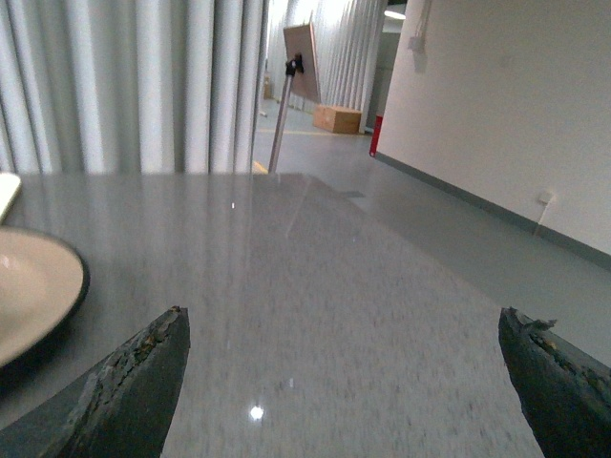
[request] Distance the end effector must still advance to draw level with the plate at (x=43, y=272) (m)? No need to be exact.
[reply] 0.17 m
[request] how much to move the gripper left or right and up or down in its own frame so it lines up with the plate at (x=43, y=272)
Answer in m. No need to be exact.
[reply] left by 0.22 m; down by 0.11 m
